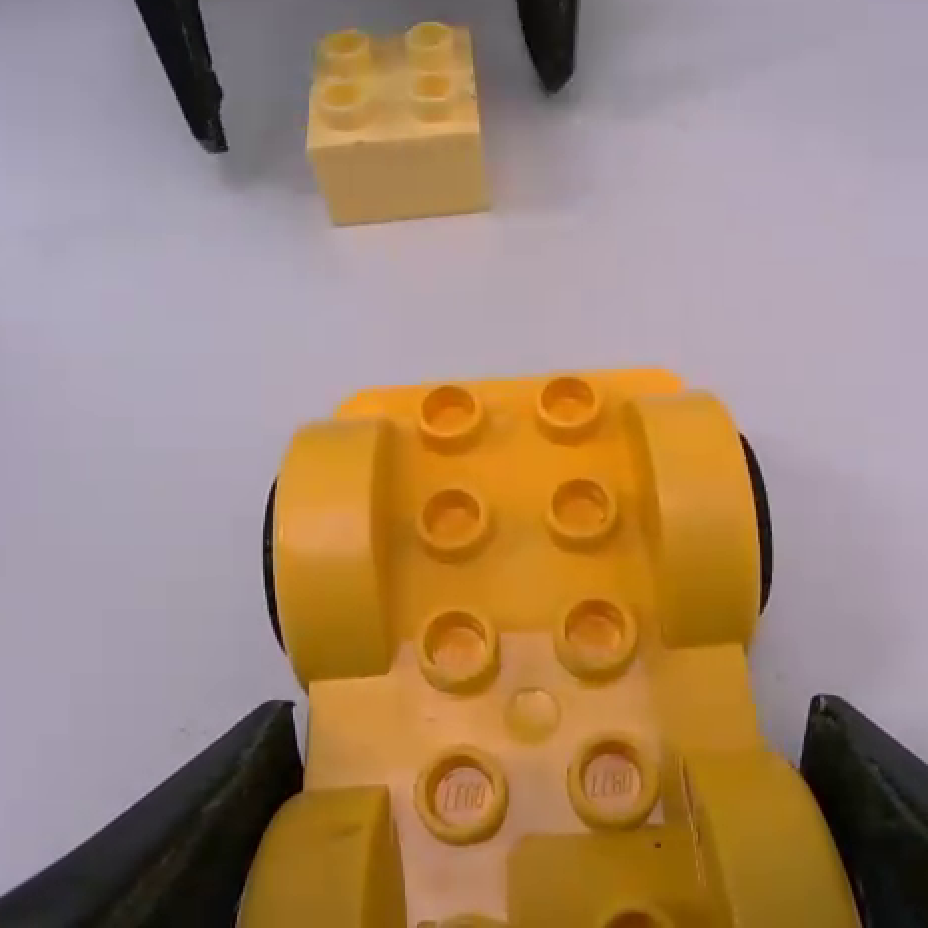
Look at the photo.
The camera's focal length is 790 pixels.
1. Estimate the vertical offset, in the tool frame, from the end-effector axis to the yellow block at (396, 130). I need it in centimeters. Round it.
up 6 cm
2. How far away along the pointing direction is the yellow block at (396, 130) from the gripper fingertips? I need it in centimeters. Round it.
around 8 cm
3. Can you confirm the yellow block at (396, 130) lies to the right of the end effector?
no
